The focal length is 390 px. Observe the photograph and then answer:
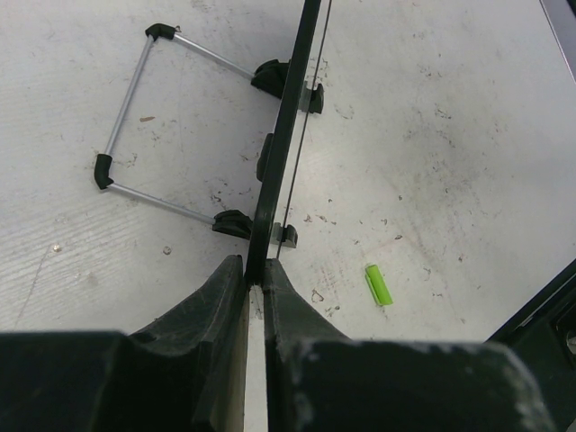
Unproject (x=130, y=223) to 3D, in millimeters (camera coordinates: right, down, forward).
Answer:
(-121, 6, 293)

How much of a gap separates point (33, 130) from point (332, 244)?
266 mm

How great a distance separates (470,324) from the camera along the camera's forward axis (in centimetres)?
45.1

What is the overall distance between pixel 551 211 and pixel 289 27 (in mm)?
453

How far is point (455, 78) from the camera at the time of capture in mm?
523

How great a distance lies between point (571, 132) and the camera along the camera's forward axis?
0.646 m

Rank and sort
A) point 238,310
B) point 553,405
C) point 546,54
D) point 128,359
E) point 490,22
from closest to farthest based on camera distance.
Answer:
1. point 128,359
2. point 238,310
3. point 553,405
4. point 490,22
5. point 546,54

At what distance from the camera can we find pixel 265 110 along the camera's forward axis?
1.218 ft

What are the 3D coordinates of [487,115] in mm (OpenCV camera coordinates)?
(270, -136, 541)

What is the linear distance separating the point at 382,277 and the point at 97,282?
26.1cm

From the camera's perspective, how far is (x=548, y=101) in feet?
2.064

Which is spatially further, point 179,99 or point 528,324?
point 528,324

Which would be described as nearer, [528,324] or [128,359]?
[128,359]

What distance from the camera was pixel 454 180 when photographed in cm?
48.4

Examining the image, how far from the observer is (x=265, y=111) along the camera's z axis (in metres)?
0.371

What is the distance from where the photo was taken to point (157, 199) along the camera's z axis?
304 mm
